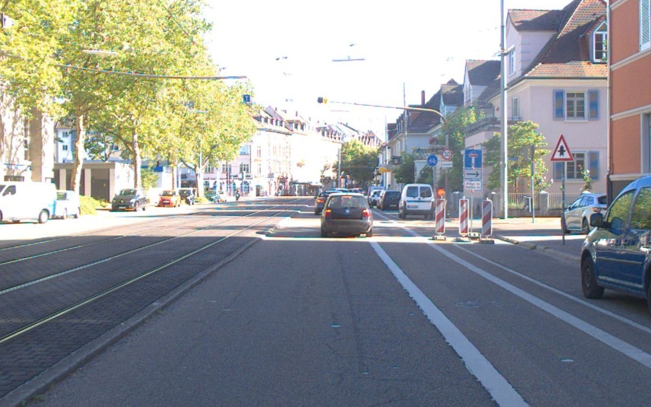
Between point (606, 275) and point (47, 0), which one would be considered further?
point (47, 0)

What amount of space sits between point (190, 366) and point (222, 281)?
7175mm

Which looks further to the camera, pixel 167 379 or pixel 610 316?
pixel 610 316

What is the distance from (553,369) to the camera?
7488mm

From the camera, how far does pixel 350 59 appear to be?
4299 cm

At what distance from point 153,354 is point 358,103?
37.0 meters

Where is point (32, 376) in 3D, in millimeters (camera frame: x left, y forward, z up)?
(2260, 6837, -1272)

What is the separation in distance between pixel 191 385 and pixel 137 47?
44.2 metres

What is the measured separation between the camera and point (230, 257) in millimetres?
18735

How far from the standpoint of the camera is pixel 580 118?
46.0 metres

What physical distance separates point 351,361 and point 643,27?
18142mm

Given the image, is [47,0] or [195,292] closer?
[195,292]

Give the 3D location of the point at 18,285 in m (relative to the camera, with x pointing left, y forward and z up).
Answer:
(4.57, 13.15, -1.16)

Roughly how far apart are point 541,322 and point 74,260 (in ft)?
34.2

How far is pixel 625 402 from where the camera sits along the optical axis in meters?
6.36

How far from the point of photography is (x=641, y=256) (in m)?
11.1

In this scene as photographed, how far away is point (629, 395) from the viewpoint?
6.68m

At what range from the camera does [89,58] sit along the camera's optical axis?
5169 centimetres

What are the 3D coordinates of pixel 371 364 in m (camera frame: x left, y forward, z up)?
(-0.41, 7.78, -1.36)

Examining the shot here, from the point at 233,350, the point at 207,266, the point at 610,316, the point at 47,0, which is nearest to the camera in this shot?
the point at 233,350

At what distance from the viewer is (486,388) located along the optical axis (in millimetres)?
6884

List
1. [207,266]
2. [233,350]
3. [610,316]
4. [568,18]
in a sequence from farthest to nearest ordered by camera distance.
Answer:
[568,18], [207,266], [610,316], [233,350]

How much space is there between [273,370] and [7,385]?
84.5 inches
